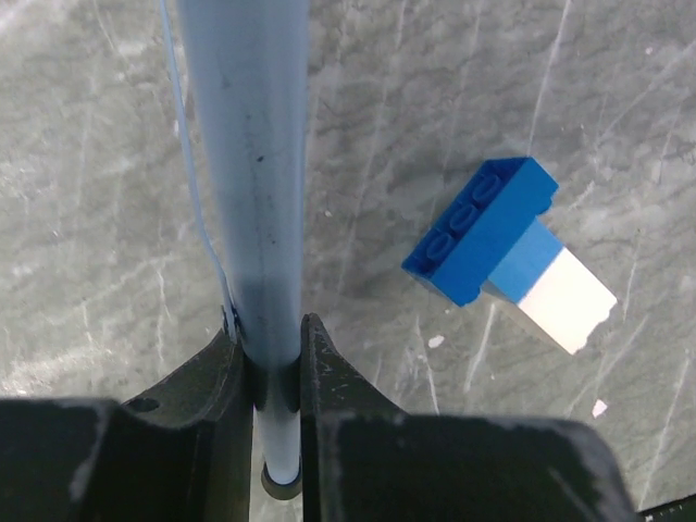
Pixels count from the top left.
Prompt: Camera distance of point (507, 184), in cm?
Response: It's 19.3 cm away.

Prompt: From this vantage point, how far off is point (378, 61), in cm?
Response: 20.3 cm, roughly.

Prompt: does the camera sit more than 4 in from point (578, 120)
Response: Yep

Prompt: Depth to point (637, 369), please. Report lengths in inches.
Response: 10.5 in, roughly.

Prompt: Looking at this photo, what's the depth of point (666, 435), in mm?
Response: The camera is 281 mm from point (666, 435).

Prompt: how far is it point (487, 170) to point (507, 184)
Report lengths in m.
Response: Somewhere around 0.026 m.

